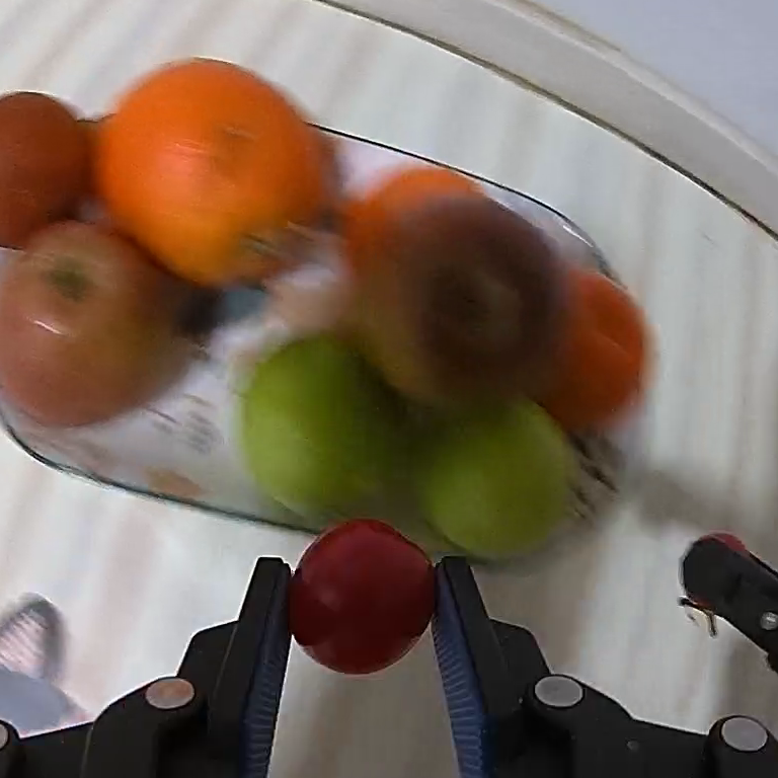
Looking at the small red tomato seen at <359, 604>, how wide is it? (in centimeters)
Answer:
2.7 cm
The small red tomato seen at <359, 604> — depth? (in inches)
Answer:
4.2 in
